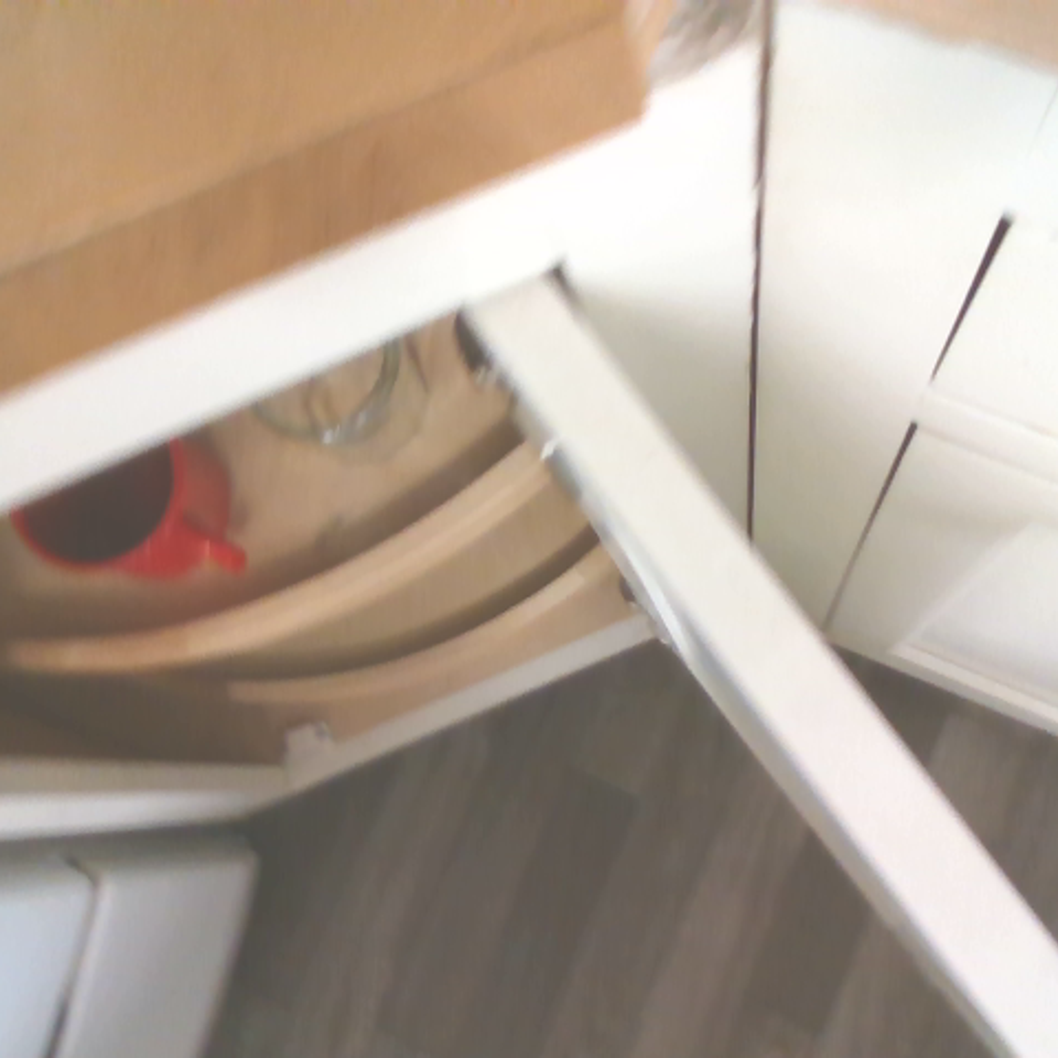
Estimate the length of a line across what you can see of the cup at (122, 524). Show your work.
Actual span ~ 9.8 cm
Edges: (31, 546), (229, 500)
Span in the image = sqrt((229 - 31)**2 + (546 - 500)**2) = 203 px
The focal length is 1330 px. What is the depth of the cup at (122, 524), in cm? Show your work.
Depth = focal length * actual span / span in the image = 1330 * 9.8 / 203 = 64.2 cm
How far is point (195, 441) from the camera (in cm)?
66.6
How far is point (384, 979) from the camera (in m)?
1.143
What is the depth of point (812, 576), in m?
0.866
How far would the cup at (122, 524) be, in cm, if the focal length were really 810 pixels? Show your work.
Depth = focal length * actual span / span in the image = 810 * 9.8 / 203 = 39.1 cm
